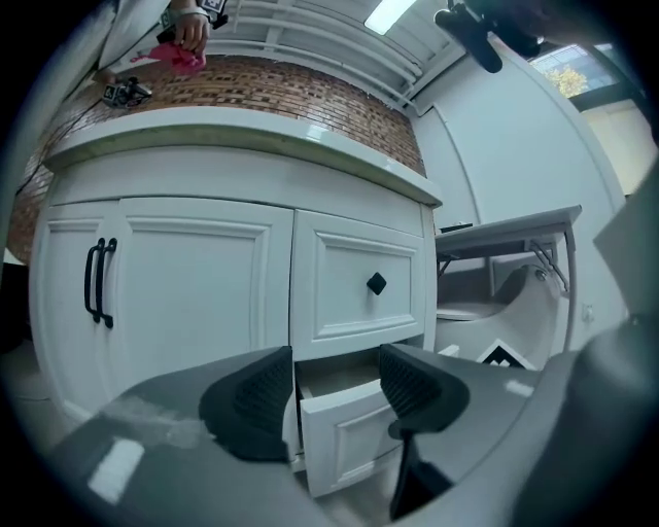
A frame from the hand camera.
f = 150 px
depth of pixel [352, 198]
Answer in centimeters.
25.7 cm
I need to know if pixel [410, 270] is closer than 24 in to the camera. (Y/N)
Y
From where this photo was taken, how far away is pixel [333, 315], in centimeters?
22.6 cm
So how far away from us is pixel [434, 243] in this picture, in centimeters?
34.0 cm
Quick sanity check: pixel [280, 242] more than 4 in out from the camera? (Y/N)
Y
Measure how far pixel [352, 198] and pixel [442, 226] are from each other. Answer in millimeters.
1139 mm
